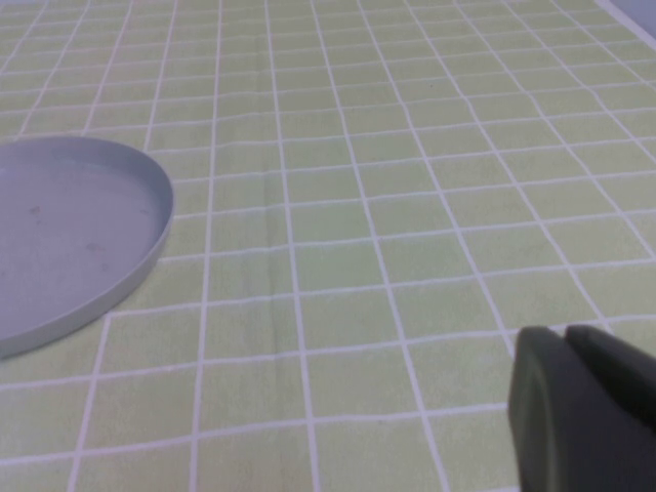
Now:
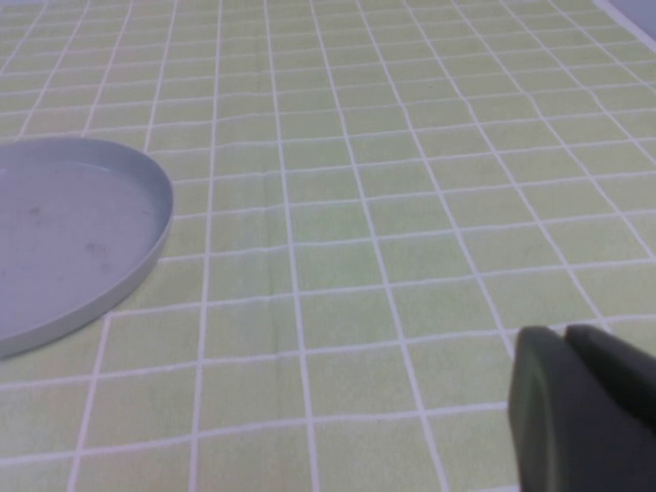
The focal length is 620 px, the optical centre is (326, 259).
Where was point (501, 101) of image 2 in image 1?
[502, 101]
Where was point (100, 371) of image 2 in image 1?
[100, 372]
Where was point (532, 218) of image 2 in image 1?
[533, 218]
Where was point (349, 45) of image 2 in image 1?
[349, 44]
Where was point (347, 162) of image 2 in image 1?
[348, 161]
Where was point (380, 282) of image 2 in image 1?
[381, 282]
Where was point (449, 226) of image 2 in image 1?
[450, 225]
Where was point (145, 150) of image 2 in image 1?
[144, 149]
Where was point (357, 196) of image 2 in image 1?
[357, 195]
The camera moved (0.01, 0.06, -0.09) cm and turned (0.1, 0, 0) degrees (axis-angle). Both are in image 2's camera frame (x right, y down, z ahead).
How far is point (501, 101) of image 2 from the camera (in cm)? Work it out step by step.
In image 1: (502, 101)
Lens distortion: small
With the camera's turn undone = (502, 101) rotated by (-0.1, 0, 0) degrees = (502, 102)
Parallax in x = 502 - 501 = 1 px, too small to triangulate
Depth by eye ≈ 50.5 cm
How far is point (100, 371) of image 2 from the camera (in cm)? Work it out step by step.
In image 1: (100, 372)
Lens distortion: small
With the camera's turn undone = (100, 372) rotated by (-0.1, 0, 0) degrees = (100, 373)
Parallax in y = 373 - 371 = 2 px, too small to triangulate
Depth by eye ≈ 30.6 cm
